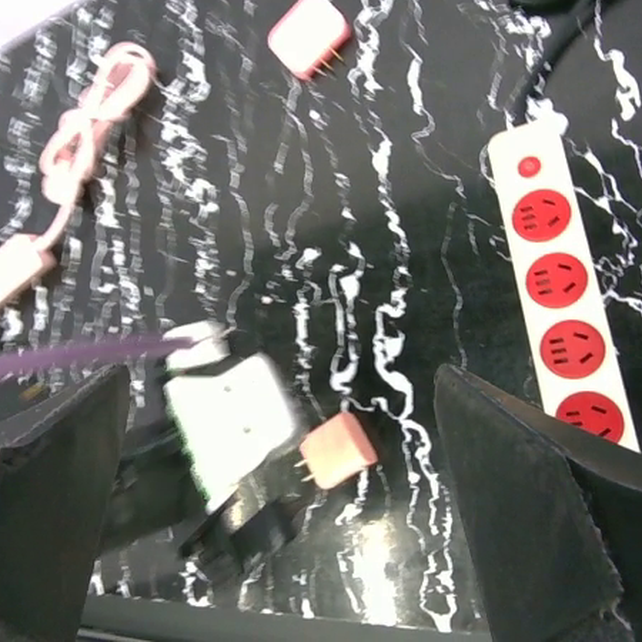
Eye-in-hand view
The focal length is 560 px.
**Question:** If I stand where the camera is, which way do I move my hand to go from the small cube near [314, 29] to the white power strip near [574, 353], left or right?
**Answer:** Right.

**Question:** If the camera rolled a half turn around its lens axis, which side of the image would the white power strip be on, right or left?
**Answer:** Left.

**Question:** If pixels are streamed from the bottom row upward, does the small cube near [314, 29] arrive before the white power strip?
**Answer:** No.

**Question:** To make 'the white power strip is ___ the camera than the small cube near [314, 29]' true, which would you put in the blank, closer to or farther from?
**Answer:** Closer to.

